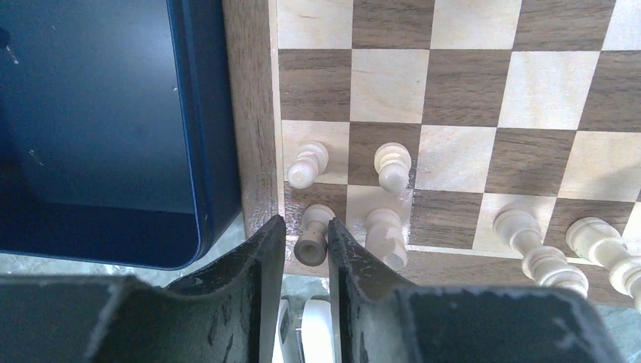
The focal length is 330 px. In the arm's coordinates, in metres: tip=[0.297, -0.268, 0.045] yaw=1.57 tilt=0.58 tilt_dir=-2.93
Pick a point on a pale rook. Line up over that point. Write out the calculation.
Pale rook: at (312, 234)
Spot straight below the gripper: (306, 221)
Error right in the picture ≈ 0.004 m
Error up in the picture ≈ -0.002 m
Picture right, in the arm's axes = (cos(yaw), sin(yaw)) = (cos(1.57), sin(1.57)) = (0.001, 1.000)
Picture up, in the arm's axes = (-sin(yaw), cos(yaw)) = (-1.000, 0.001)
Move = error right × picture right + error up × picture up = 0.004 × (0.001, 1.000) + (-0.002) × (-1.000, 0.001) = (0.002, 0.004) m
New position = tip + move = (0.297, -0.268) + (0.002, 0.004) = (0.299, -0.264) m
Distance to move = √(0.002² + 0.004²) = 0.004 m
Already lined up (within 0.02 m)? 0.004 < 0.02, so yes
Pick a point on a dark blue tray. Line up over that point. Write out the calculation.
Dark blue tray: at (98, 114)
Spot straight below the gripper: (306, 221)
Error right in the picture ≈ -0.128 m
Error up in the picture ≈ 0.041 m
Picture right, in the arm's axes = (cos(yaw), sin(yaw)) = (cos(1.57), sin(1.57)) = (0.001, 1.000)
Picture up, in the arm's axes = (-sin(yaw), cos(yaw)) = (-1.000, 0.001)
Move = error right × picture right + error up × picture up = -0.128 × (0.001, 1.000) + 0.041 × (-1.000, 0.001) = (-0.041, -0.128) m
New position = tip + move = (0.297, -0.268) + (-0.041, -0.128) = (0.256, -0.396) m
Distance to move = √((-0.041)² + (-0.128)²) = 0.134 m
Already lined up (within 0.02 m)? 0.134 ≥ 0.02, so no
